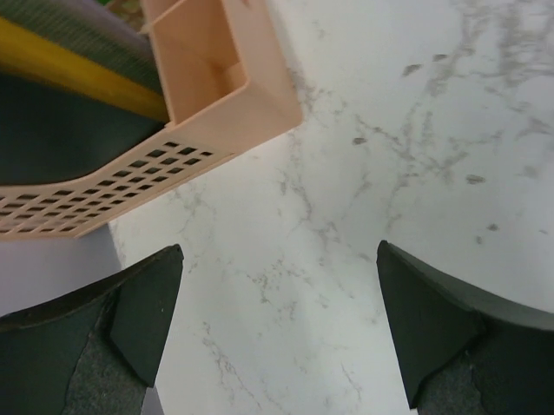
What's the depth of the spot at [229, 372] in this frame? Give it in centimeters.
Approximately 31.0 centimeters.
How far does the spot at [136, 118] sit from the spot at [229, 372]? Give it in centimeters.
It comes to 23.2 centimeters.
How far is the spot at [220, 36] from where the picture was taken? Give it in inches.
10.9 inches.
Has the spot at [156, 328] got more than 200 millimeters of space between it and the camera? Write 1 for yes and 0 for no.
0
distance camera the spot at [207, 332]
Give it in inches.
Around 12.7 inches.
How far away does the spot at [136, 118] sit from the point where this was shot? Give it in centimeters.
The spot at [136, 118] sits about 22.8 centimeters away.
